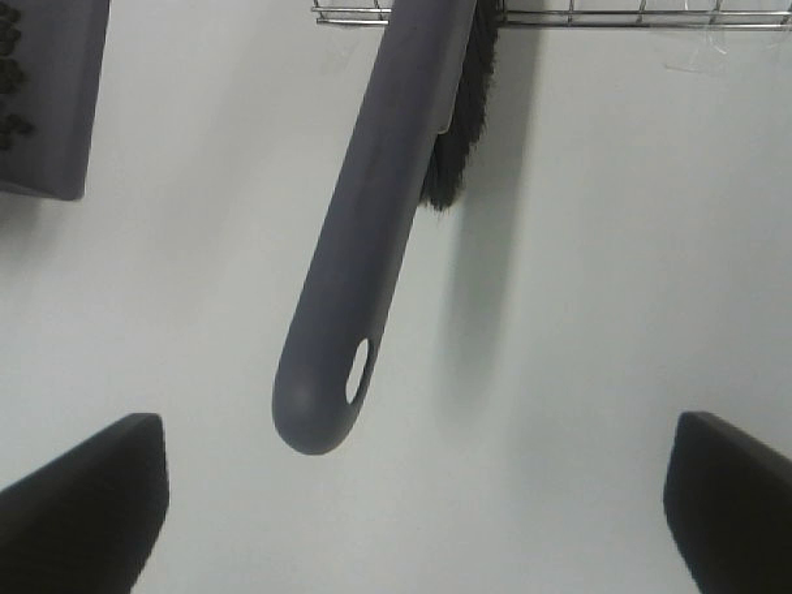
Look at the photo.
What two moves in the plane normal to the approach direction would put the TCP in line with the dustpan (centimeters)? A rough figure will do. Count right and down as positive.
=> (-23, -4)
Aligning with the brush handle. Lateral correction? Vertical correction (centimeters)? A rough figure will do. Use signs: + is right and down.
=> (-1, -2)
